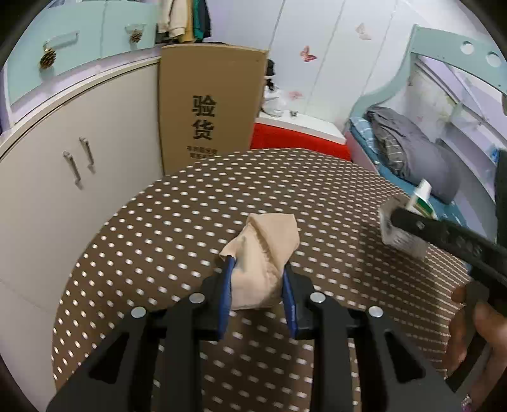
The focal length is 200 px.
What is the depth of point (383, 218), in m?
0.161
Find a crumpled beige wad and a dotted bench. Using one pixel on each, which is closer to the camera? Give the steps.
Crumpled beige wad: at (264, 253), depth ≈ 11.7 cm
Dotted bench: at (158, 222), depth ≈ 15.2 cm
Compare the depths: 11.7 < 15.2
Closer: crumpled beige wad
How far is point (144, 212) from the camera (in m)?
0.155
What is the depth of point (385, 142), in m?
0.999
